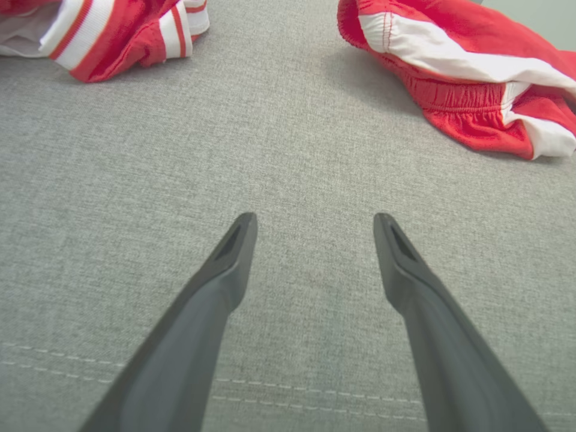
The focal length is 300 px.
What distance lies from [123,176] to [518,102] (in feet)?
0.827

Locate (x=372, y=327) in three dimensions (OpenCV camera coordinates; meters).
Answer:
(0.039, 0.051, 0.132)

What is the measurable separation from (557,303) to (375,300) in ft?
0.350

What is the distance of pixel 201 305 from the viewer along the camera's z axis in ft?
0.237

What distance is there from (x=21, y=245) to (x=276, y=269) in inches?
4.32

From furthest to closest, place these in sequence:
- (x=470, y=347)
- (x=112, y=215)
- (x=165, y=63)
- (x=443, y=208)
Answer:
(x=165, y=63) > (x=443, y=208) > (x=112, y=215) > (x=470, y=347)

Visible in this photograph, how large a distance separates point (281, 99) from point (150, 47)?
79 millimetres

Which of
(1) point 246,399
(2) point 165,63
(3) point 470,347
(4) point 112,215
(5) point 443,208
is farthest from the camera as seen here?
(2) point 165,63

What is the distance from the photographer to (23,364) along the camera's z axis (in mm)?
111

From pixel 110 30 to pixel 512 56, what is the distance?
246 millimetres

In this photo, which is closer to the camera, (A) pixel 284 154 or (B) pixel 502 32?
(A) pixel 284 154

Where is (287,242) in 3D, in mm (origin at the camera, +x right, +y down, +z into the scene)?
(0, 13, 143)

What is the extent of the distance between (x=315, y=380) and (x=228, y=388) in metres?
0.035

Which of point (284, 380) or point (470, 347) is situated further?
point (284, 380)

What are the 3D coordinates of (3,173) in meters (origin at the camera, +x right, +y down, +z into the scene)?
(-0.133, -0.020, 0.140)

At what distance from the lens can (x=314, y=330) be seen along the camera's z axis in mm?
129

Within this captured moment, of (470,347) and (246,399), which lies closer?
(470,347)

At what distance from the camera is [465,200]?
0.552ft

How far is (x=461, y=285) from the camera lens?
146 mm

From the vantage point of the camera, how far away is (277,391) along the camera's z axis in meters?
0.118

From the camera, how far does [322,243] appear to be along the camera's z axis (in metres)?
0.145

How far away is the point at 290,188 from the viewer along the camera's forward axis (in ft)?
0.512

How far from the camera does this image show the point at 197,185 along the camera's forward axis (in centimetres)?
15.0
